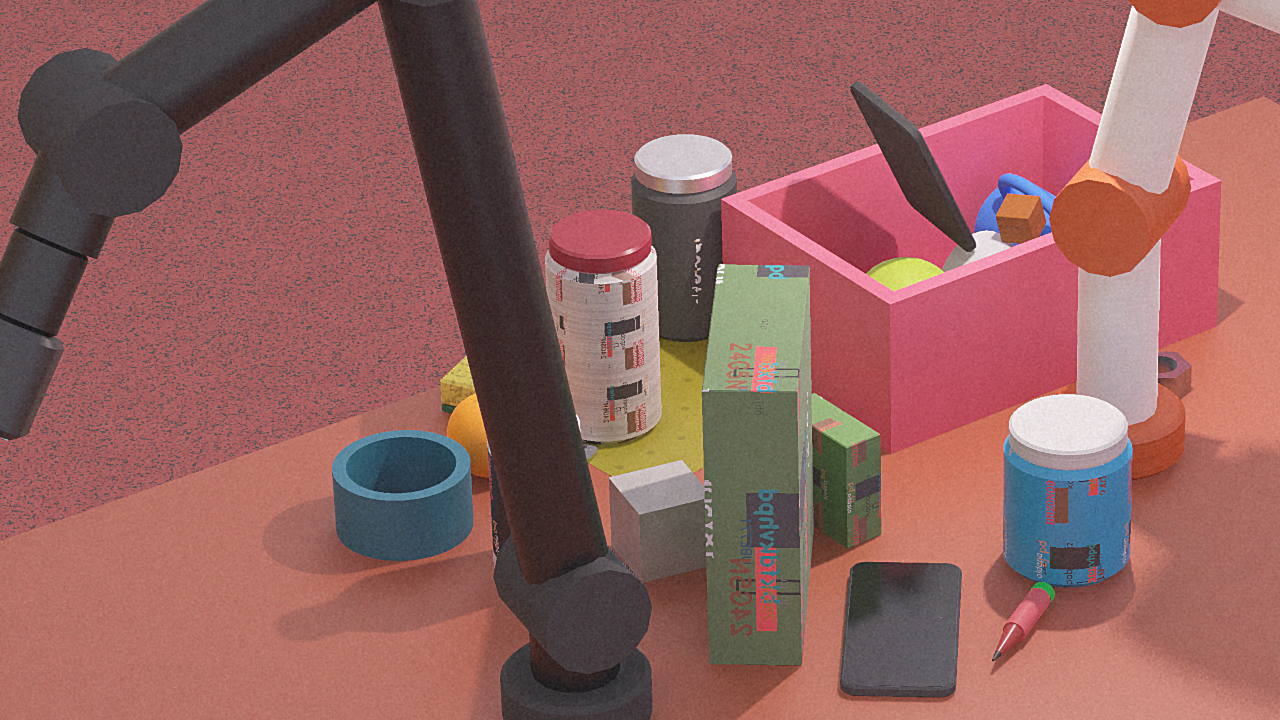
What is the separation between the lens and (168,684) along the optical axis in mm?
3294

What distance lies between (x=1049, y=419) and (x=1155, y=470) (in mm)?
163

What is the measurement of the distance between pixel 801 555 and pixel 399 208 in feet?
6.723

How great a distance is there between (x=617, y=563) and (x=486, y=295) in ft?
0.743

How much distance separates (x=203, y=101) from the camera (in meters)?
2.945

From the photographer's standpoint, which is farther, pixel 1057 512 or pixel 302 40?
pixel 1057 512

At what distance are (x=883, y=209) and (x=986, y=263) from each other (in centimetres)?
19.3

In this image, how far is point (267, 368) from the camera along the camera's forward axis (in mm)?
4974

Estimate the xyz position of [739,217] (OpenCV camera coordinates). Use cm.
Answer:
(7.1, -10.2, 359.7)

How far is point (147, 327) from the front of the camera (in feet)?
16.586

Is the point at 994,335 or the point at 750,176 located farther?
the point at 750,176

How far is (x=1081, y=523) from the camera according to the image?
333.3 centimetres

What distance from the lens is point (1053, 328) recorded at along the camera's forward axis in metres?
3.570

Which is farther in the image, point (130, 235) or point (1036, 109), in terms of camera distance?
point (130, 235)

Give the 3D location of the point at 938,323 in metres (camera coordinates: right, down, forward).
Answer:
(0.208, -0.025, 3.501)

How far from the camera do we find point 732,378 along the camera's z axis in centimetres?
320.5

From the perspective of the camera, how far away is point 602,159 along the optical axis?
5.348 metres
